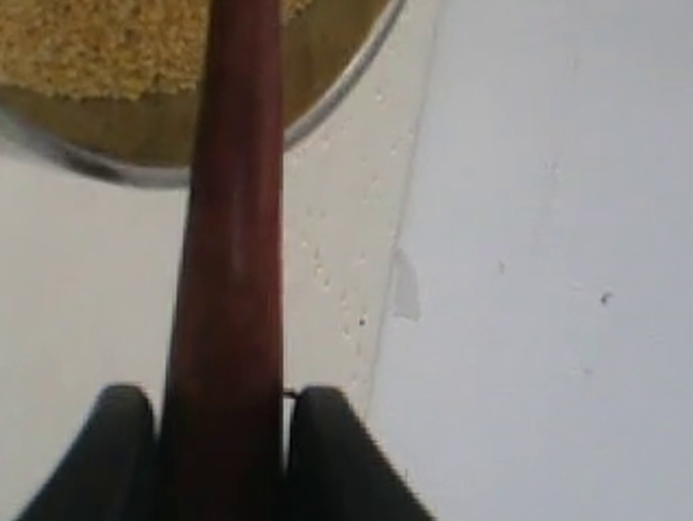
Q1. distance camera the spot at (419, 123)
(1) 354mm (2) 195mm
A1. 1

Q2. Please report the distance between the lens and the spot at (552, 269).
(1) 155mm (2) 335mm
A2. 2

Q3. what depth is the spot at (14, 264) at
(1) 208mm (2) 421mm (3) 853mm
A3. 1

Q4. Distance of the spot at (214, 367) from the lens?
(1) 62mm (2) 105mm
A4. 2

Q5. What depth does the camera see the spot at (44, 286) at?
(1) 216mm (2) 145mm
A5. 1

